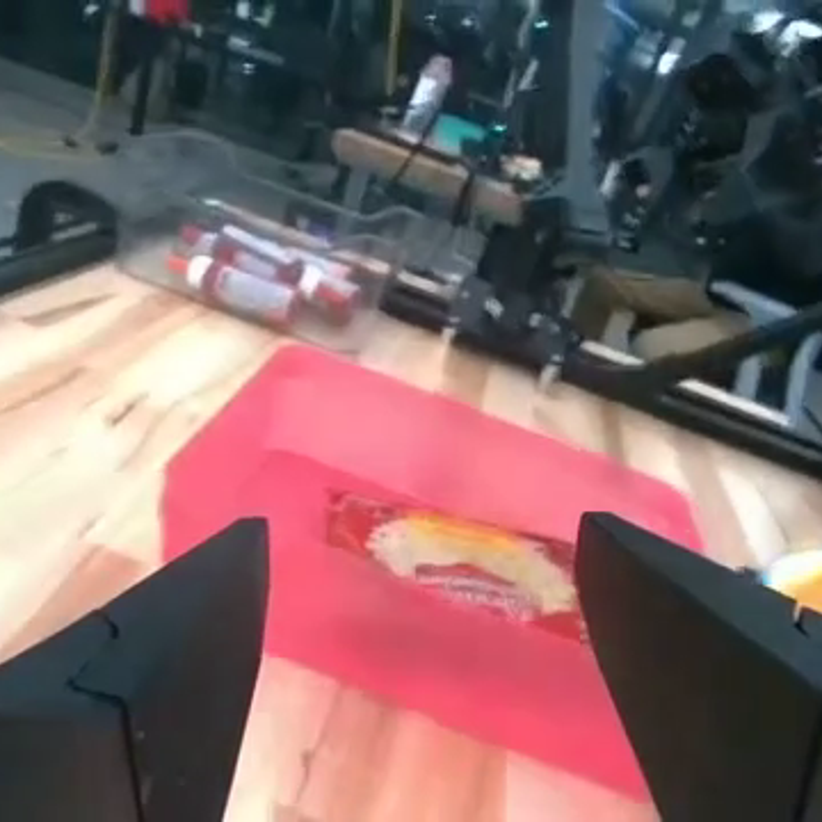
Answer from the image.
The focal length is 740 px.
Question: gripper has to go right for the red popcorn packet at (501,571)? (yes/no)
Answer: Yes

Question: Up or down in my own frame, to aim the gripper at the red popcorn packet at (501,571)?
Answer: You'd move down.

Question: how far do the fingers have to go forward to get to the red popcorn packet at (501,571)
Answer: About 24.9 centimeters, forward only.

